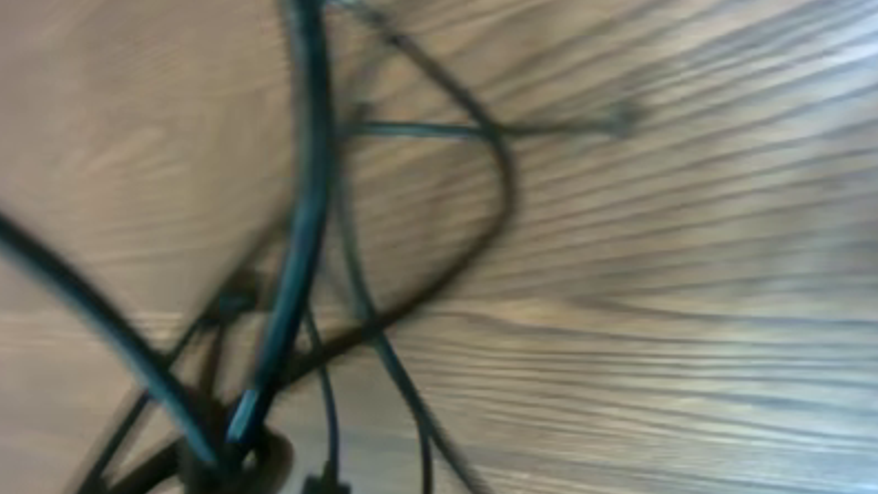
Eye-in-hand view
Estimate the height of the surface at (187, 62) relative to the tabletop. It's 0.000 metres up.
